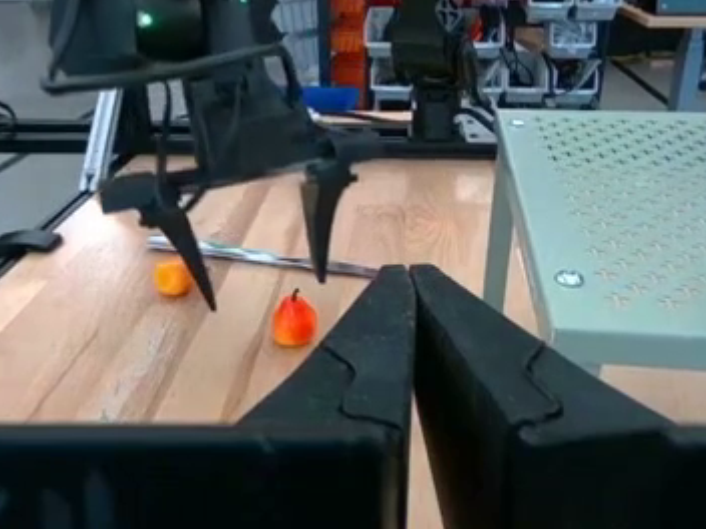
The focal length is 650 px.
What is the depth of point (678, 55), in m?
2.456
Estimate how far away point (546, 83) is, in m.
2.316
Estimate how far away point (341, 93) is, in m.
2.618
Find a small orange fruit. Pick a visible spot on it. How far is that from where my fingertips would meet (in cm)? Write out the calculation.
Where the fingertips would meet: pixel (405, 292), depth ≈ 10.9 cm
Small orange fruit: pixel (295, 315), depth ≈ 42.9 cm
Forward = object depth - fingertip depth = 42.9 - 10.9 = 32.0 cm
Right of the fingertips ≈ -4.1 cm
Down from the fingertips ≈ 7.0 cm
Straight-line distance = √(forward² + right² + down²) = √(32.0² + (-4.1)² + 7.0²) = 33.0 cm
